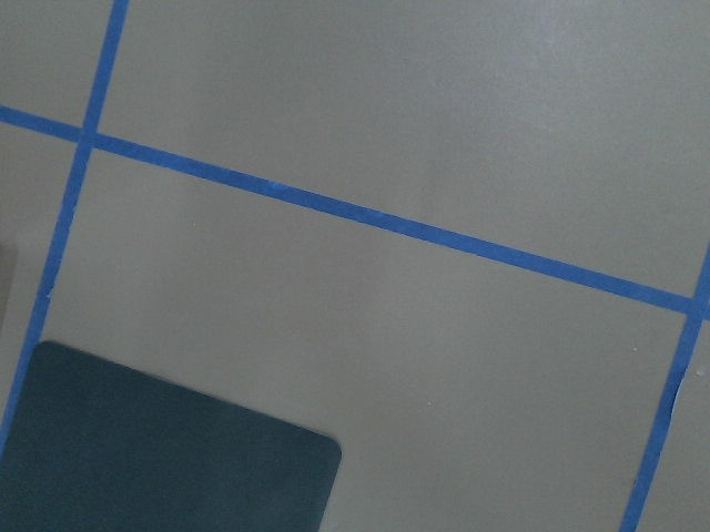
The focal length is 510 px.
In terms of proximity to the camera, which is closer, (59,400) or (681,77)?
(681,77)

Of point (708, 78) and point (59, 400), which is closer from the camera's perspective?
point (708, 78)

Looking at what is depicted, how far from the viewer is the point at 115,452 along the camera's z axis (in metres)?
0.33

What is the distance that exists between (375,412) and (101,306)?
7.37 inches

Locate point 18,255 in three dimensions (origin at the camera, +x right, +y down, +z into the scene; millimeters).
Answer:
(-217, -6, 329)

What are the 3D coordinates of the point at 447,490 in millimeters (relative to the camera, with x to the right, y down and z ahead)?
(58, 141, 319)

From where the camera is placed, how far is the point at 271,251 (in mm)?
322

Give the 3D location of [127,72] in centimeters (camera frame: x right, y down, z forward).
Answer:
(-14.5, -12.2, 32.4)

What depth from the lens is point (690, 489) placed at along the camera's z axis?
0.31m

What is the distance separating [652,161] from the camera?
12.17 inches

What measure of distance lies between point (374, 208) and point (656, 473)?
238mm

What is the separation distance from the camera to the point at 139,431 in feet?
1.07

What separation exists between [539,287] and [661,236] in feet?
0.26

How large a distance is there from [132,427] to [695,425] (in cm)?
35.1

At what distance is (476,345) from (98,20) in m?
0.32

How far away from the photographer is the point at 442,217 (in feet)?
1.04

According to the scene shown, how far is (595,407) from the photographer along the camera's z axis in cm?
31.4

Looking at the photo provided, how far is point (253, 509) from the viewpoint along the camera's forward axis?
0.32m

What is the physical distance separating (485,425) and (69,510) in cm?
27.3

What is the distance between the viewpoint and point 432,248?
0.32 metres
